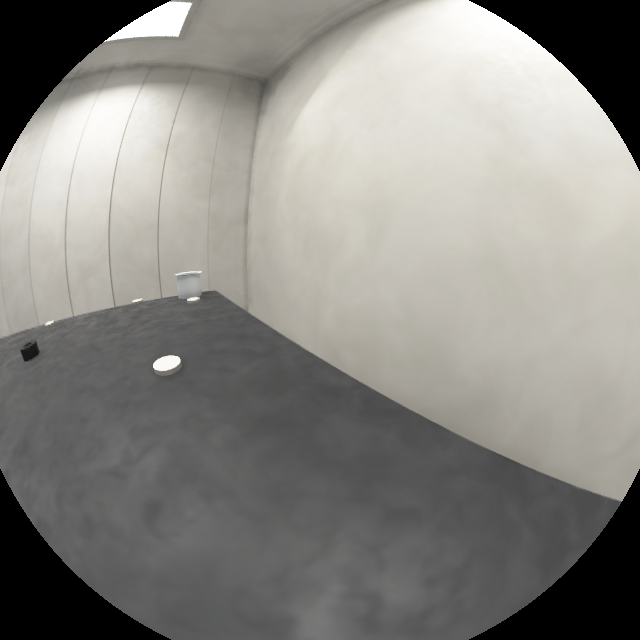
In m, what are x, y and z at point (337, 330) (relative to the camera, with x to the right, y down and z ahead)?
(0.092, 0.055, 1.110)

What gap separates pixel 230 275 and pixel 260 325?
1623 mm

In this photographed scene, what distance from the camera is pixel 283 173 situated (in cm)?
123.1

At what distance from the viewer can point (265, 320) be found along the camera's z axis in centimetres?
176.7

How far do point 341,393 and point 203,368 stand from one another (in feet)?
0.616

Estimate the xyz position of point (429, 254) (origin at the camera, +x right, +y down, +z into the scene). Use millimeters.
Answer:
(392, -234, 667)

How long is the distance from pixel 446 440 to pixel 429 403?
72.0 centimetres

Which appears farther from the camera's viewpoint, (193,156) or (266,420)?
(193,156)

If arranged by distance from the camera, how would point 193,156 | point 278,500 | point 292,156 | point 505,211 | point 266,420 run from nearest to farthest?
1. point 278,500
2. point 266,420
3. point 505,211
4. point 292,156
5. point 193,156

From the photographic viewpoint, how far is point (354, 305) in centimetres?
99.0

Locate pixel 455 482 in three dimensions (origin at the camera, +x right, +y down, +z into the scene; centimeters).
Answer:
(10.9, 13.1, 11.1)

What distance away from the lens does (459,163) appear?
477 mm

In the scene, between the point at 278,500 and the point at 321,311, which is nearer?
the point at 278,500

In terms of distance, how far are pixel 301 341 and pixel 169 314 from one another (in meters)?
0.983

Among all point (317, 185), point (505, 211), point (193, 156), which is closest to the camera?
point (505, 211)

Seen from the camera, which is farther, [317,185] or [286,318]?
[286,318]

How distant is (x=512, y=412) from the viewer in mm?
477

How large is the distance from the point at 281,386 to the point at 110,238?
1906 millimetres

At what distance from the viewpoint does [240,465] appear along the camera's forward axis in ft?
0.433

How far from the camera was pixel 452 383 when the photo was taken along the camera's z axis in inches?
26.32

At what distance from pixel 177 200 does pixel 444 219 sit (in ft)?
6.117

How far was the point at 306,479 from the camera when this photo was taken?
0.127 m

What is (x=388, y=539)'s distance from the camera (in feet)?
0.254
